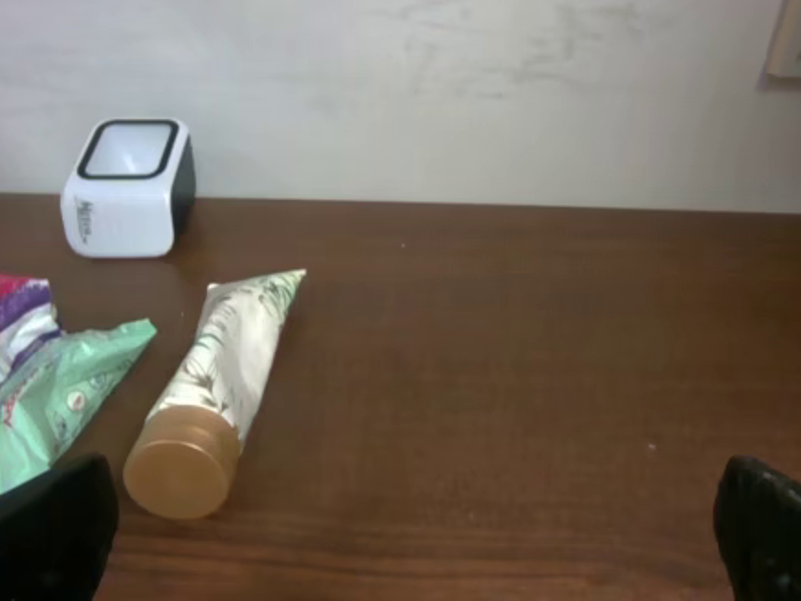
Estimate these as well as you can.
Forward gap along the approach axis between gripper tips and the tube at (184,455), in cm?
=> Roughly 13.6 centimetres.
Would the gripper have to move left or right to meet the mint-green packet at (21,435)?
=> Left.
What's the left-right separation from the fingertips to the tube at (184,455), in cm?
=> Left: 10.2 centimetres.
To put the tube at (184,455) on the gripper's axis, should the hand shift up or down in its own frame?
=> Down.
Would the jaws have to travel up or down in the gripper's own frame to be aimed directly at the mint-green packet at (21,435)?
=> Down.
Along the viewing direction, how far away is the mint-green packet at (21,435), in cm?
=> Roughly 27.9 centimetres.
